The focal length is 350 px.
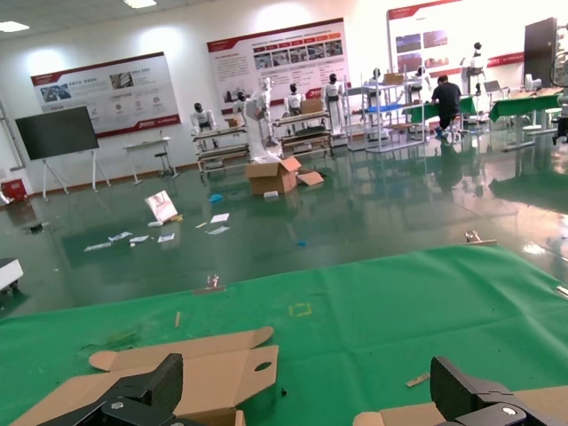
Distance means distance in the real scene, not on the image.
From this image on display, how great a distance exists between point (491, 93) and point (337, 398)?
6587 mm

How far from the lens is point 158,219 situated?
4017 mm

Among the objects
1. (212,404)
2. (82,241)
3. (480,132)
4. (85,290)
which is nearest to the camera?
(212,404)

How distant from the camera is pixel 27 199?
21.197 ft

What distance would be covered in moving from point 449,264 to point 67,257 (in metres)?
3.815

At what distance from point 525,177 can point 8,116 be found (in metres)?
7.673

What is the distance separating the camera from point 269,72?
6.087 m

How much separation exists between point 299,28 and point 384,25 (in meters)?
1.496

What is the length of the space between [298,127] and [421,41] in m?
2.554

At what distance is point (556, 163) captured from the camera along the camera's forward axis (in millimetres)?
3844

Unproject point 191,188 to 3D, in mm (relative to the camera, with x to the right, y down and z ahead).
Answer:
(-1499, -421, 5510)

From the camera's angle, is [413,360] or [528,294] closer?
[413,360]

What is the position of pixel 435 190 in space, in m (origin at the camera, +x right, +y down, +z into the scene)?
(1.602, -0.266, 3.719)

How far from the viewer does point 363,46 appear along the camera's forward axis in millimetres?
6072

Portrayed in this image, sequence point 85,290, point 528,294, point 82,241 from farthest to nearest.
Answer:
point 82,241 → point 85,290 → point 528,294

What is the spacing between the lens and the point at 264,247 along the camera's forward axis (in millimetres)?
3031

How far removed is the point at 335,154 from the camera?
6.265m

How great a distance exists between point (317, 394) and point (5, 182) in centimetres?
733.2

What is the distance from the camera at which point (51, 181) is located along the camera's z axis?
20.722ft

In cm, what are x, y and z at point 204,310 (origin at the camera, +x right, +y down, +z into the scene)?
(-16.3, 19.0, 69.4)

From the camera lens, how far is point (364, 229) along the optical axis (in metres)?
3.060

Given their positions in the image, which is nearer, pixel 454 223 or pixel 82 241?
pixel 454 223

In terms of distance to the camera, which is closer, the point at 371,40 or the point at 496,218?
the point at 496,218
